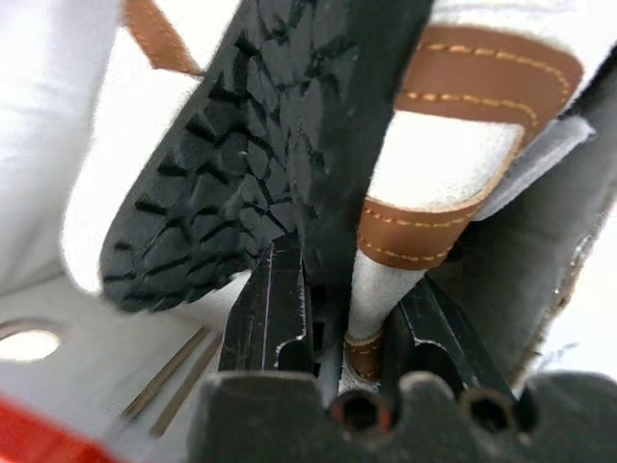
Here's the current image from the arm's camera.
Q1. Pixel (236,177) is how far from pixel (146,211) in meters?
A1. 0.027 metres.

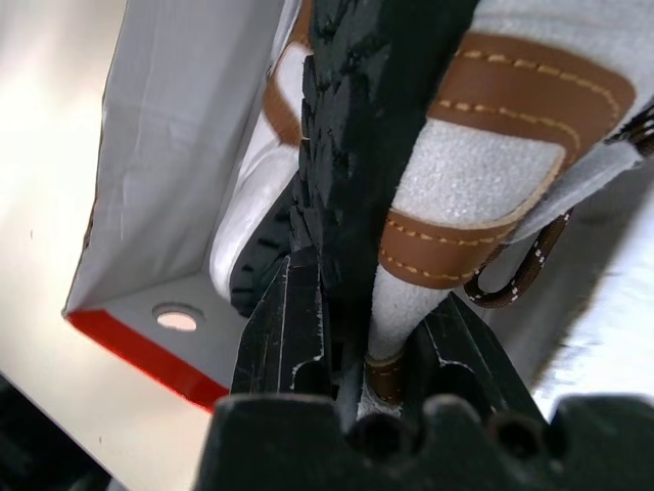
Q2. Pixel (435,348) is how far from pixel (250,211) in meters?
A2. 0.087 metres.

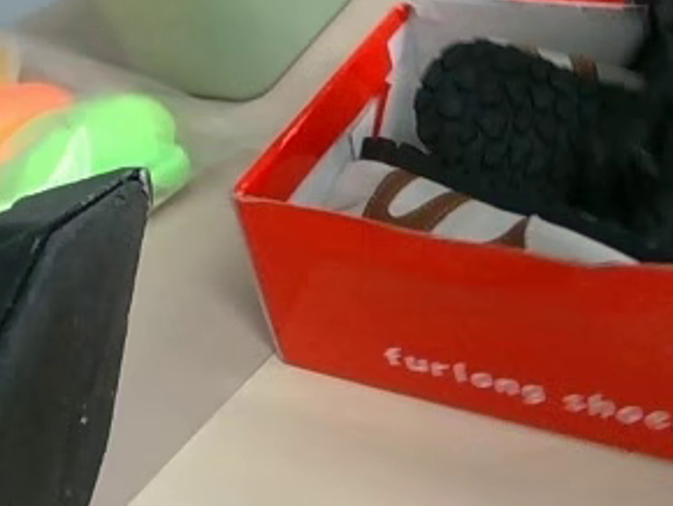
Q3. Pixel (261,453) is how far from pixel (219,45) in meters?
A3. 0.248 metres.

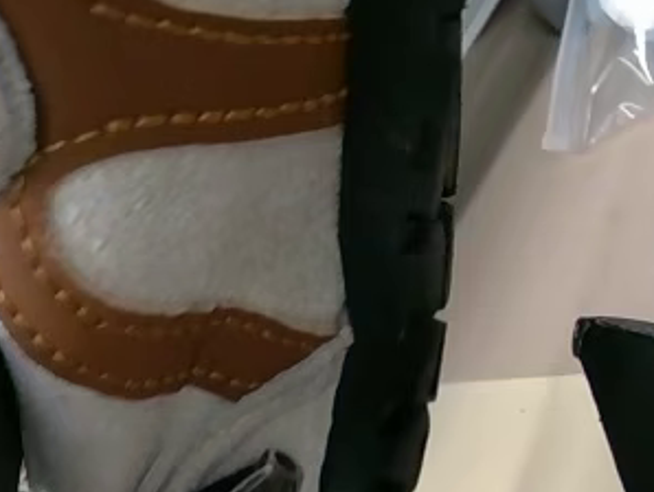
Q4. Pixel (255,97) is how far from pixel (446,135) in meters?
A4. 0.020 metres.

